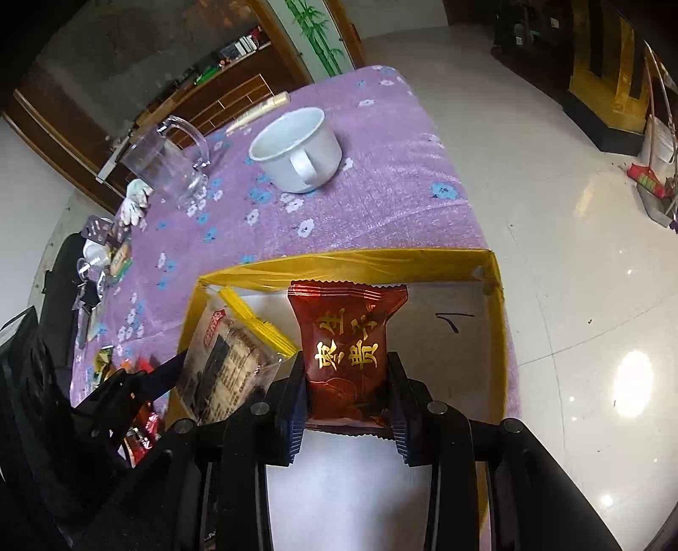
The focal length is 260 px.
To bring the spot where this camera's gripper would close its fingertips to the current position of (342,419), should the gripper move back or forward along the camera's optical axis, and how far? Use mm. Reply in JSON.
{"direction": "back", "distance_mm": 34}

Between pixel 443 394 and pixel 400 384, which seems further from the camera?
pixel 443 394

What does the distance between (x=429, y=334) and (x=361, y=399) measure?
3.29 inches

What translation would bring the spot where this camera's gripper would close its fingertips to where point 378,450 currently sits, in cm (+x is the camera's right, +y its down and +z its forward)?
(2.0, 6.6, 1.7)

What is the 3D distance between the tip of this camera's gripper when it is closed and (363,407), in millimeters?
36

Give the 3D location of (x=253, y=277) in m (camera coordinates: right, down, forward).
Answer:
(-0.076, -0.012, 0.205)

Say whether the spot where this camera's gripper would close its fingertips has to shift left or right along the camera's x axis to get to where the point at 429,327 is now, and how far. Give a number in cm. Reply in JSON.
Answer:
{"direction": "right", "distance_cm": 5.4}

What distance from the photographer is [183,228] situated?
1.130 ft

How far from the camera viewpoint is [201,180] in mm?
348

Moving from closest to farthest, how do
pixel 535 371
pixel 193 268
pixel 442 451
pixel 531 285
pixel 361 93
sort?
pixel 442 451 → pixel 193 268 → pixel 361 93 → pixel 535 371 → pixel 531 285

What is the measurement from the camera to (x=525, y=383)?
0.739 m

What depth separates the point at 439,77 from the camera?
5.297ft

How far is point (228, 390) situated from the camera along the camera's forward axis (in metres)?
0.118

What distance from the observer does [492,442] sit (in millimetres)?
61

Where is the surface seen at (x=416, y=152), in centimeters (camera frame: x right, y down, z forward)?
(7.7, -15.2, 24.8)

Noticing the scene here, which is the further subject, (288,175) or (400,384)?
(288,175)

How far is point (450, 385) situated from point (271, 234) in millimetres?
223

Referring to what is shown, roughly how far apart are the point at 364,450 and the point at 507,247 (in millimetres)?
1093

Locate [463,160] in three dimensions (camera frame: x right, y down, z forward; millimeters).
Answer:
(640, -714, 1184)

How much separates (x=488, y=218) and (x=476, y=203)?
10.0cm

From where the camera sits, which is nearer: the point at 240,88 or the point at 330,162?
the point at 330,162

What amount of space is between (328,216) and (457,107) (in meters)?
1.855

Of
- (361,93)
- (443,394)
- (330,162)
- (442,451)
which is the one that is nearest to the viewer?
(442,451)

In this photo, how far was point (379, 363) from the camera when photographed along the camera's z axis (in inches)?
3.89

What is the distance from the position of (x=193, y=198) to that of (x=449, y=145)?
1.416m

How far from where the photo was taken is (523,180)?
3.368 feet

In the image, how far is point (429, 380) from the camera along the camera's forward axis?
0.495 feet
